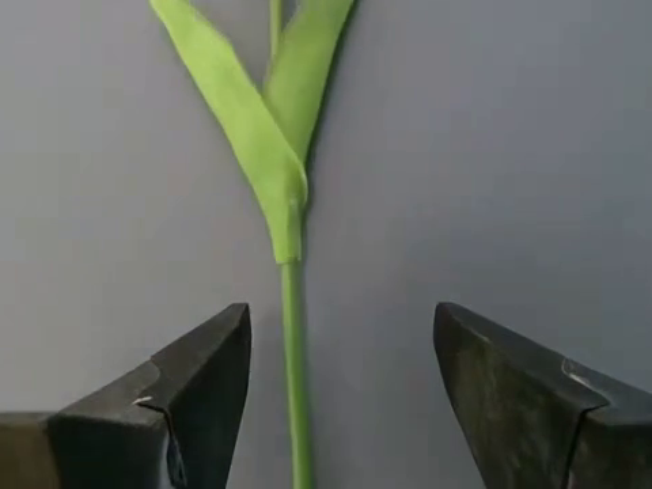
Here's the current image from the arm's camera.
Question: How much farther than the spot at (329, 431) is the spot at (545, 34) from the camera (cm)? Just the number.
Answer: 2.4

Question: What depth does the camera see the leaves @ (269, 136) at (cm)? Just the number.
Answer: 12.8

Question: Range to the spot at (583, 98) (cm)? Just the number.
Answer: 13.6

